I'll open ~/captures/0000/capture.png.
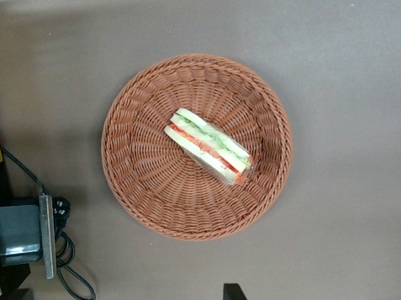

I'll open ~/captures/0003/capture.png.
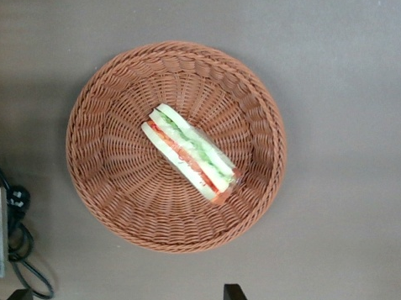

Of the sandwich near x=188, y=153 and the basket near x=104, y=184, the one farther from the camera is the basket.
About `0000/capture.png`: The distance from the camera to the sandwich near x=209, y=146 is 18.0 inches.
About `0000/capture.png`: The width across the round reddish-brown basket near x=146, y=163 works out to 11.4 inches.
